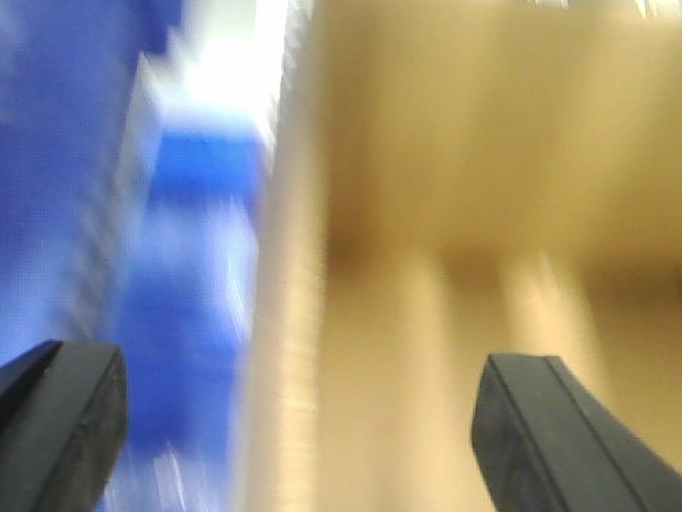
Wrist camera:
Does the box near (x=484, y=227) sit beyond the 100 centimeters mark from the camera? No
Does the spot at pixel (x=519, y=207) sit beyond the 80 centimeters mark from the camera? No
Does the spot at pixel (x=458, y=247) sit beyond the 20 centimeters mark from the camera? Yes
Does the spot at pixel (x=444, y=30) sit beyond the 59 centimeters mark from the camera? No
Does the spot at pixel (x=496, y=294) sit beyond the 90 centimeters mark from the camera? No
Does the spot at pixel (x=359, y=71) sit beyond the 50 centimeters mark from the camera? No
